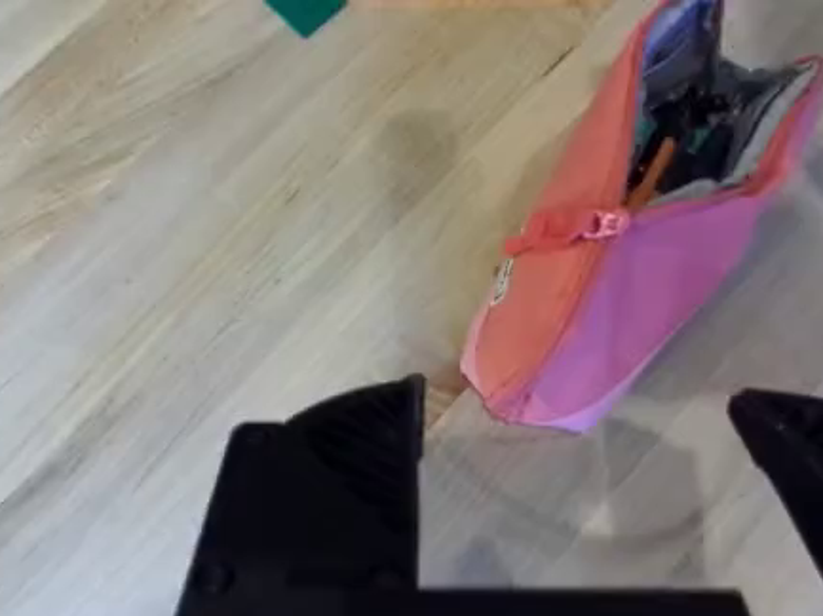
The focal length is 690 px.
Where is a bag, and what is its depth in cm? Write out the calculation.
Position in the image: (692, 130)
Opposite edges: (553, 176), (725, 277)
Size in the image = sqrt((725 - 553)^2 + (277 - 176)^2) = 199 px
True size ≈ 9.7 cm
Depth = focal length * true size / size in the image = 690 * 9.7 / 199 = 33.6 cm
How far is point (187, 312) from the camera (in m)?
0.378
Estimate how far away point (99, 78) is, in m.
0.412
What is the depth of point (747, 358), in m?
0.370
